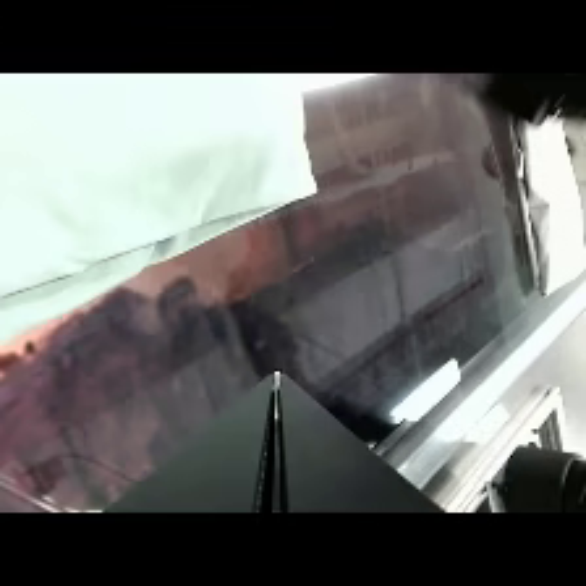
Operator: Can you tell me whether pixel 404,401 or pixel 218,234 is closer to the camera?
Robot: Pixel 218,234.
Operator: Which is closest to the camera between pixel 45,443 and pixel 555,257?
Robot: Pixel 45,443.
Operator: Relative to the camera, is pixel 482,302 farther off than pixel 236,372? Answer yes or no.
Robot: Yes.
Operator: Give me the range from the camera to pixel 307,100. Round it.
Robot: 58 centimeters.
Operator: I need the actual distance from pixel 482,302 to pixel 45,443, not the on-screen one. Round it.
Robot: 59 centimeters.
